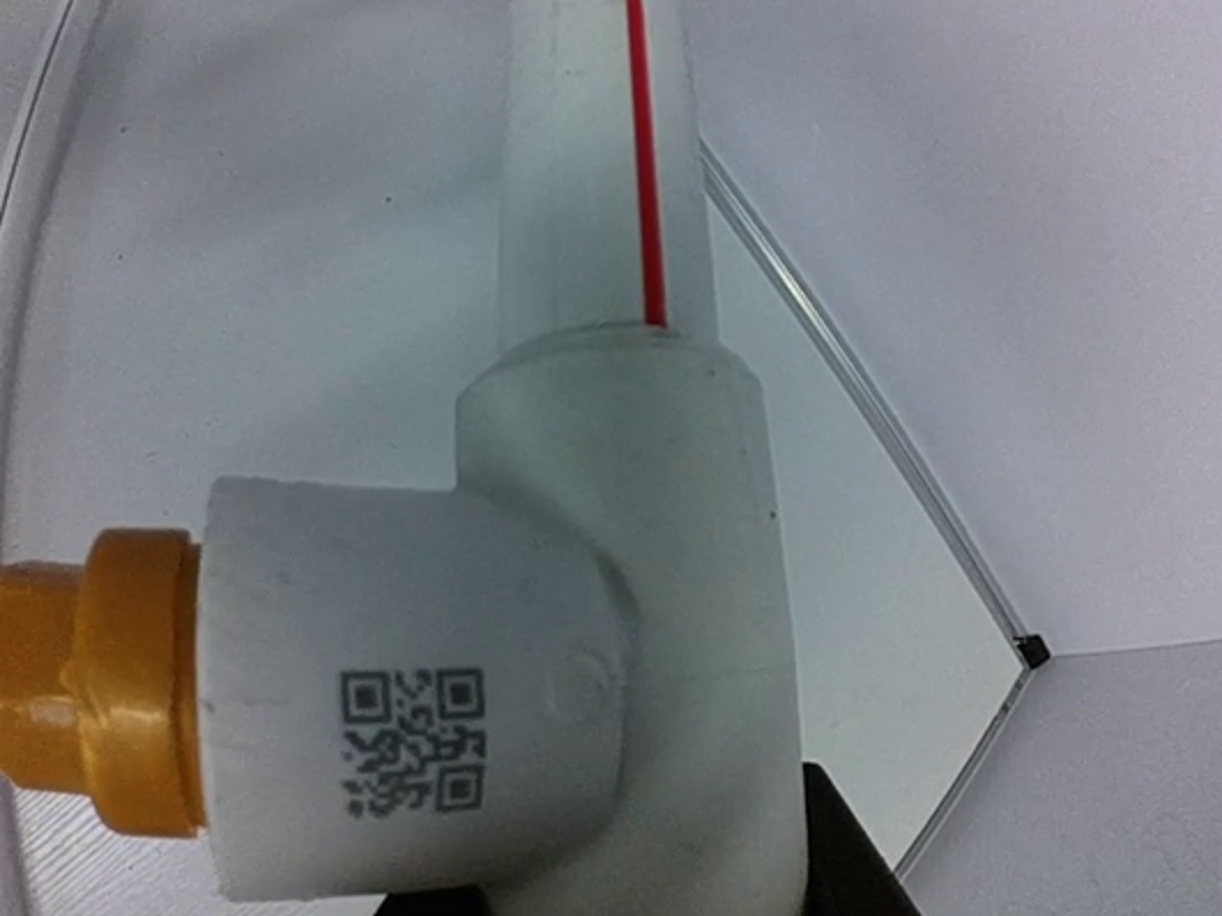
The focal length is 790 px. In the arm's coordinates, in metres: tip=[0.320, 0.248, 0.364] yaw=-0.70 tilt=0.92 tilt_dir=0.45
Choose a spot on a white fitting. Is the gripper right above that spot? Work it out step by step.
White fitting: at (415, 650)
Spot straight below the gripper: (663, 794)
Offset right in the image ≈ -0.040 m
Offset up in the image ≈ 0.018 m
Image right, in the arm's axes = (cos(yaw), sin(yaw)) = (cos(-0.70), sin(-0.70)) = (0.765, -0.644)
Image up, in the arm's axes = (-sin(yaw), cos(yaw)) = (0.644, 0.765)
Move = offset right · image right + offset up · image up = -0.040 · (0.765, -0.644) + 0.018 · (0.644, 0.765) = (-0.019, 0.040) m
New position = tip + move = (0.320, 0.248) + (-0.019, 0.040) = (0.301, 0.288) m
Distance to move = √((-0.019)² + 0.040²) = 0.044 m
Lined up (within 0.02 m)? 0.044 ≥ 0.02, so no
